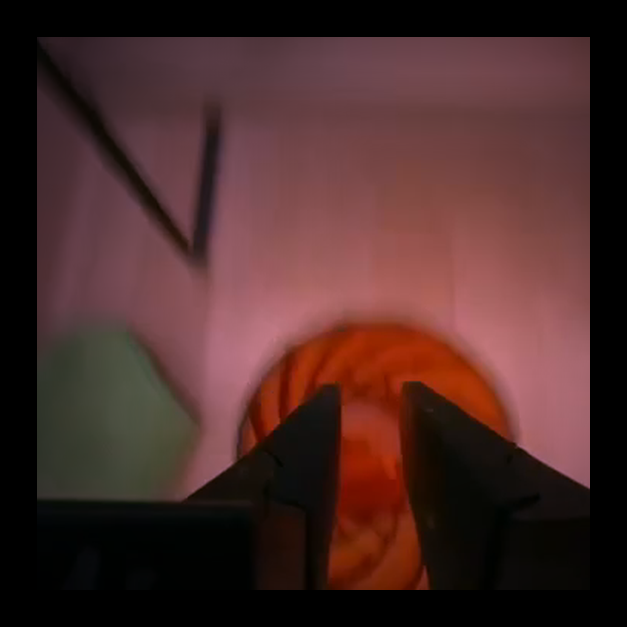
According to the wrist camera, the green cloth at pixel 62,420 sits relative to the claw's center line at 8.8cm down.
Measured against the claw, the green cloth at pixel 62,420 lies left.
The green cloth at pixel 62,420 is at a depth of 26.8cm.
